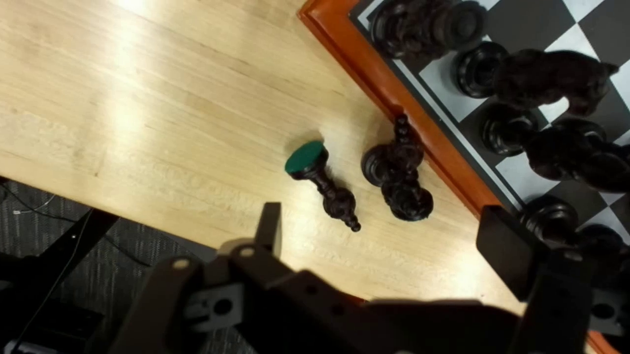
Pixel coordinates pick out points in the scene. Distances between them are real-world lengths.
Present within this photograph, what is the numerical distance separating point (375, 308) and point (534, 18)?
191 mm

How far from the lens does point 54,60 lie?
0.686ft

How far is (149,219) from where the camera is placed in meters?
0.249

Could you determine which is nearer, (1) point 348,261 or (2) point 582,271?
(2) point 582,271

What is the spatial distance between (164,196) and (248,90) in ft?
0.304

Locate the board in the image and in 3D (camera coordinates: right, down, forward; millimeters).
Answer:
(377,76), at (34, -57, 204)

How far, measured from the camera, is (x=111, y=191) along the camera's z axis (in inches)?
9.46

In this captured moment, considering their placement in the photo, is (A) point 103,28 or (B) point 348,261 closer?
(A) point 103,28

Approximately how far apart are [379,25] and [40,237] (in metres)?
1.581

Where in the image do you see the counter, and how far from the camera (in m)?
(197, 98), 0.220 m

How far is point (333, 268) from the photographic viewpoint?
10.68 inches

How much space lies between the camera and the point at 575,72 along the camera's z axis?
12.4 centimetres

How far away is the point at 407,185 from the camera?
0.623ft

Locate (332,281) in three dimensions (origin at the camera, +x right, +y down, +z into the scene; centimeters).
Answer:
(1.3, 8.0, 27.6)

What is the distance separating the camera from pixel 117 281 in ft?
4.607

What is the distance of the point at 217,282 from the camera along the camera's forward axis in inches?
4.27

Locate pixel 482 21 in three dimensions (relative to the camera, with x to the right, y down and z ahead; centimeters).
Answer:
(5.5, -5.2, 12.0)

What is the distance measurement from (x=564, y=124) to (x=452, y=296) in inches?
5.92

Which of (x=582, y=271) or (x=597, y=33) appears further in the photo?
(x=597, y=33)
